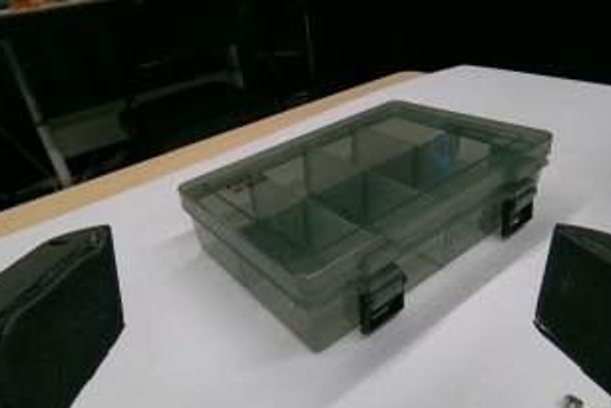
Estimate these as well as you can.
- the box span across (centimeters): 20.5
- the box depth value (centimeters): 26.5
